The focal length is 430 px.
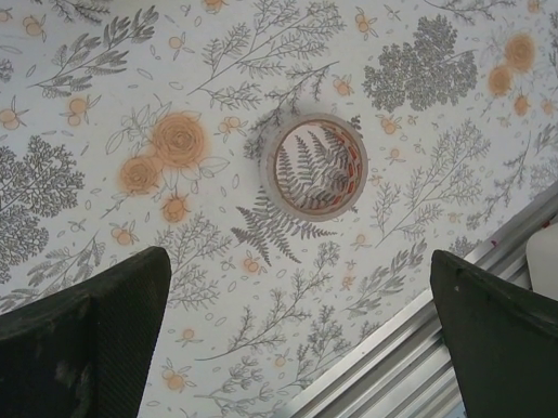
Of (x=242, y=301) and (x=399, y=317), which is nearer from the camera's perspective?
(x=242, y=301)

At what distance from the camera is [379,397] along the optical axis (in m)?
0.429

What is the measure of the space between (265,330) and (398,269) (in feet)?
0.472

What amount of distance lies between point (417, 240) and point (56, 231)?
32.4 cm

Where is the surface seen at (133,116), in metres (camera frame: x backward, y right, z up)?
(-0.339, -0.115, 0.073)

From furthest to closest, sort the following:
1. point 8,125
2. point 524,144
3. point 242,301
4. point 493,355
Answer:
point 524,144, point 242,301, point 8,125, point 493,355

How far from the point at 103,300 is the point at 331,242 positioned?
1.021ft

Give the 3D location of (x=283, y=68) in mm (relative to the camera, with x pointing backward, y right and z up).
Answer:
(-368, 4, 122)

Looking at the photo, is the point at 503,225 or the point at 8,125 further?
the point at 503,225

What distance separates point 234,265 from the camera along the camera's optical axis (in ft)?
1.223

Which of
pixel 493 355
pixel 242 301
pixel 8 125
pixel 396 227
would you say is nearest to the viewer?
pixel 493 355

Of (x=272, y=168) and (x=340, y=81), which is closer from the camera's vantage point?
(x=272, y=168)

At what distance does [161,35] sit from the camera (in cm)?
33.8

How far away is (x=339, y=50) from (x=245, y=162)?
135mm

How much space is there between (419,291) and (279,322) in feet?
0.495

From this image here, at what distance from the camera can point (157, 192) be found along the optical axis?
0.349 m

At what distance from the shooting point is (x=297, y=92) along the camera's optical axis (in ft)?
1.226

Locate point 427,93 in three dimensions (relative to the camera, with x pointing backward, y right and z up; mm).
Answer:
(-411, 147, 114)

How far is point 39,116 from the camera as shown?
320 mm

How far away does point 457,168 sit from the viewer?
429 millimetres

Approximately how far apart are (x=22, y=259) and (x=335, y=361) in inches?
11.21

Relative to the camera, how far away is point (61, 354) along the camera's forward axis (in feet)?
0.265

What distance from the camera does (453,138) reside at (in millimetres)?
424
